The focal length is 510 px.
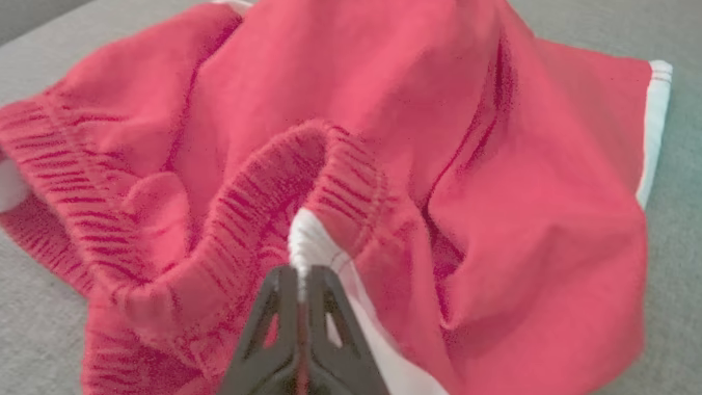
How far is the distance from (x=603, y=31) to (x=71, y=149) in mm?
300

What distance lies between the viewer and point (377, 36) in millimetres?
153

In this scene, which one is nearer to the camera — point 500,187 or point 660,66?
point 500,187

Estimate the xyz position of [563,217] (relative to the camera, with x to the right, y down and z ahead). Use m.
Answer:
(0.051, 0.005, 0.129)

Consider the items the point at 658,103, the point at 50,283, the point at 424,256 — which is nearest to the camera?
the point at 424,256

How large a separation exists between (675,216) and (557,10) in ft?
0.552

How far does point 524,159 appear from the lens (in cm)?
15.5

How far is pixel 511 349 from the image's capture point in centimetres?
12.5

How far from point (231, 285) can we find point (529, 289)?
7.1 cm

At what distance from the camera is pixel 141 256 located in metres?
0.117

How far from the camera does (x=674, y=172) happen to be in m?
0.229

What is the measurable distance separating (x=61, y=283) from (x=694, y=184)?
0.813 feet

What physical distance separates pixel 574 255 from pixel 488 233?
0.067 ft

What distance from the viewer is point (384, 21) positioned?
154mm

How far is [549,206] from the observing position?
0.455 ft

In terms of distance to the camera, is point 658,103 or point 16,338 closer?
point 16,338

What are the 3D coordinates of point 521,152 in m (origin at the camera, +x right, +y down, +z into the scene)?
(0.050, -0.013, 0.158)

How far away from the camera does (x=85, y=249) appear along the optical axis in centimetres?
10.9

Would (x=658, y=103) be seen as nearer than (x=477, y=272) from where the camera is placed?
No

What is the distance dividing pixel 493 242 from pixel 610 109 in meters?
0.146

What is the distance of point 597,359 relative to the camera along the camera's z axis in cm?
12.0

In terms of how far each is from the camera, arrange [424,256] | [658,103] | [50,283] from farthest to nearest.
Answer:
[658,103] → [50,283] → [424,256]

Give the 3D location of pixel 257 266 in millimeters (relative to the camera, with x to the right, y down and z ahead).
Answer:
(-23, 17, 120)
